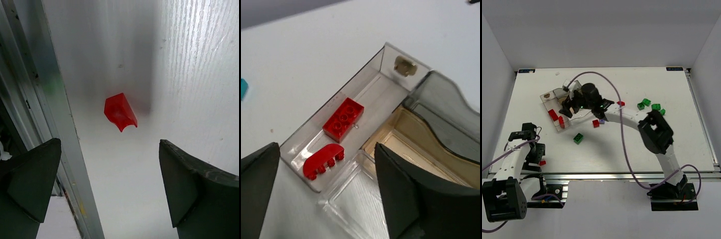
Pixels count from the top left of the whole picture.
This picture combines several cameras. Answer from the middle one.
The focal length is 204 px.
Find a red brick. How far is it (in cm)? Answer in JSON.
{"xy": [343, 119], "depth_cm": 30.8}
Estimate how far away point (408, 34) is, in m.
0.398
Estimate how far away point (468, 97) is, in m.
0.334
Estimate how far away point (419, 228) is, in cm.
7.4
